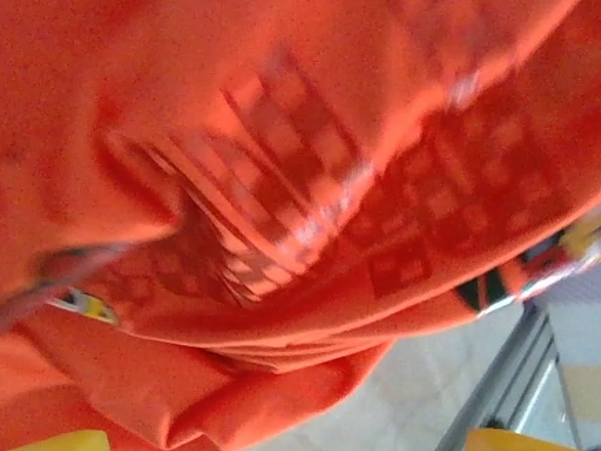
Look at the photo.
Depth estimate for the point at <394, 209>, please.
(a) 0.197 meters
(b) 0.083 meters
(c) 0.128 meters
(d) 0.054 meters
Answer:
c
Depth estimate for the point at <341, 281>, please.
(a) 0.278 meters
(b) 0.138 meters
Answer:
b
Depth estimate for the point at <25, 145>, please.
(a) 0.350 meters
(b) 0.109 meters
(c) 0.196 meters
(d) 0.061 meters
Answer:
b
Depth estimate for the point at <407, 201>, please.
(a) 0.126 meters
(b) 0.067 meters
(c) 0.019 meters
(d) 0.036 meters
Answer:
a
